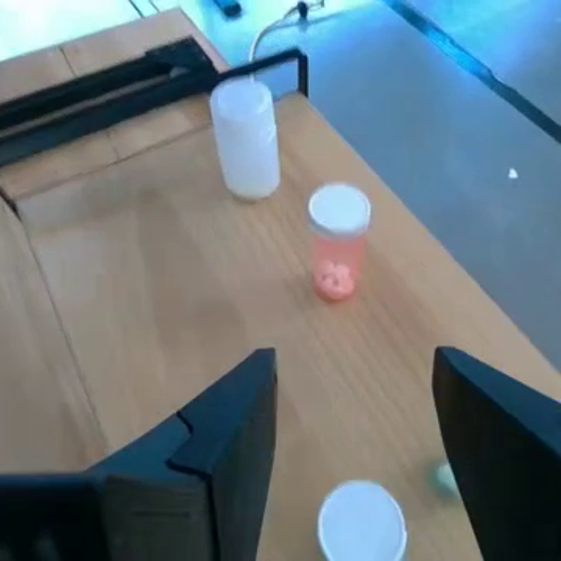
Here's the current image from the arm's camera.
Do you know how far the fingertips are from the pink bottle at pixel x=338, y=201?
[1] 0.121 meters
[2] 0.181 meters
1
Along the line the hand is pointing, how far ahead of the fingertips does the white cap at pixel x=362, y=522 lie, in metres?
0.019 meters
Using the camera on my hand, how far up or down is the white cap at pixel x=362, y=522 from where I point?
[1] down 0.064 meters
[2] up 0.064 meters
1
